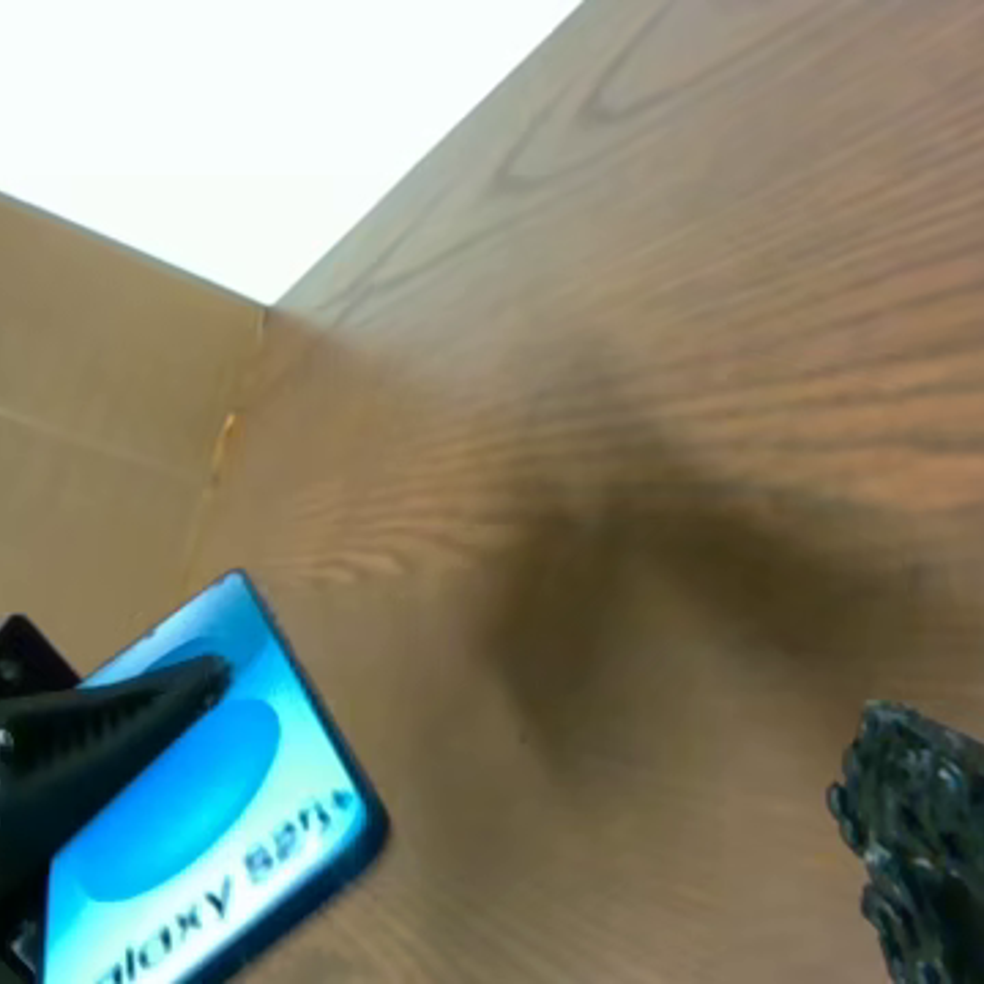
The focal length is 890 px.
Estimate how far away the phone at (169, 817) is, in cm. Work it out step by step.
Physical size ≈ 7.6 cm
Endpoints: (44, 911), (321, 706)
Size in pixels = √((321 - 44)² + (911 - 706)²) = 345 px
Distance = focal length × physical size / size in pixels = 890 × 7.6 / 345 = 19.6 cm
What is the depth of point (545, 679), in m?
0.342
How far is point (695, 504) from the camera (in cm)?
29.9
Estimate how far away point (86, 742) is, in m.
0.222
